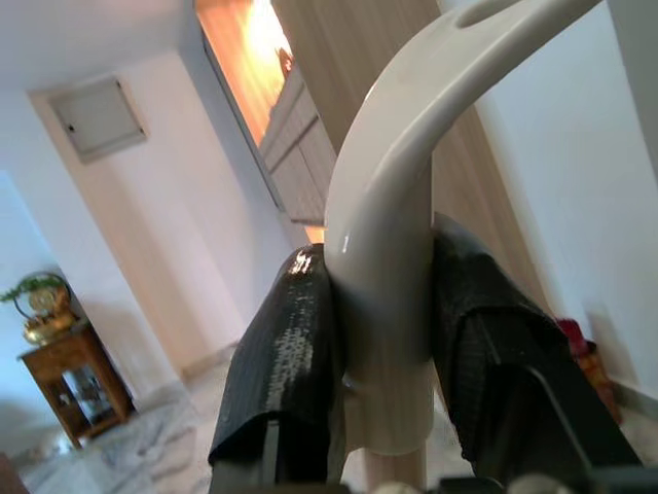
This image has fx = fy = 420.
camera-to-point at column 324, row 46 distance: 1036 mm
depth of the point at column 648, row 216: 853 mm
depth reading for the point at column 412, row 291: 75 mm
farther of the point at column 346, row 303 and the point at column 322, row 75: the point at column 322, row 75
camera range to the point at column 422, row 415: 94 mm
